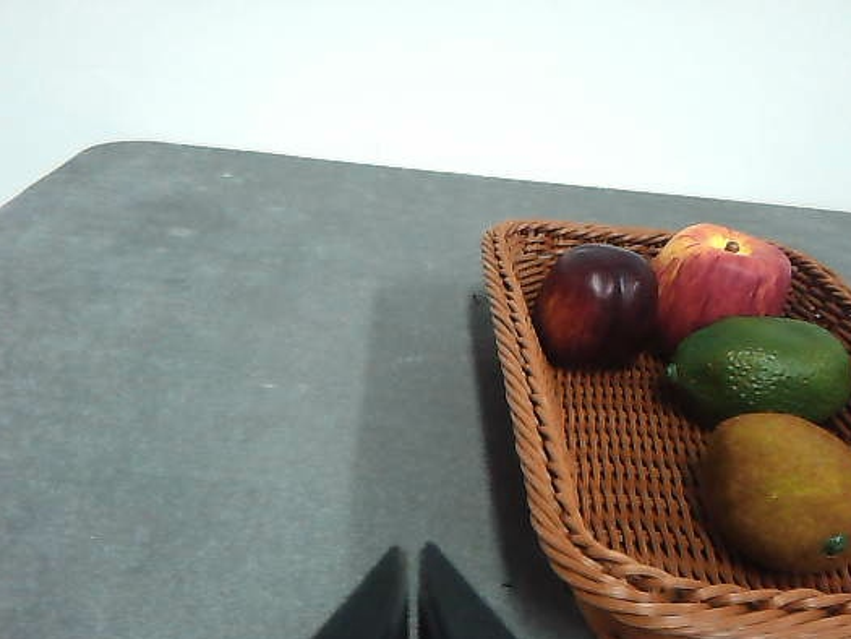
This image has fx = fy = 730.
Prompt: For someone facing the lens head-on, which arm, left or right, would have to reach across their body to touch the green fruit located at (743,364)?
Response: Right.

Prompt: If a curtain were drawn across the photo starting from the right edge, would the dark purple fruit located at (594,312) be hidden before the centre is?
Response: Yes.

Prompt: If the dark purple fruit located at (594,312) slid sideways at a constant speed, which way, right or left, would get it out of the photo later?
Response: Left.

Prompt: Which half of the picture would contain the part of the brown wicker basket located at (670,600), right or left, after a flip that keeps the left and right edges where they are?
Response: Right.

